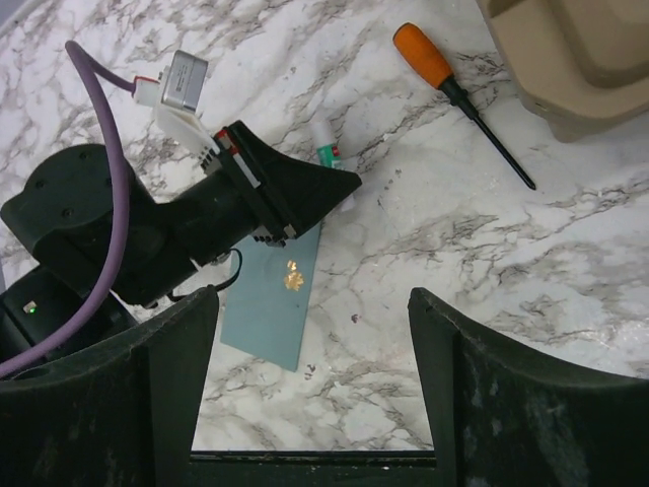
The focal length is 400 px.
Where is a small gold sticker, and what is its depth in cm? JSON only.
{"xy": [294, 279], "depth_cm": 44.5}
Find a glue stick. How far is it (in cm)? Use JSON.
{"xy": [322, 136], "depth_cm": 41.8}
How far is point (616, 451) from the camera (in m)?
0.047
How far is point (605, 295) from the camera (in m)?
0.323
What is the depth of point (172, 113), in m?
0.280
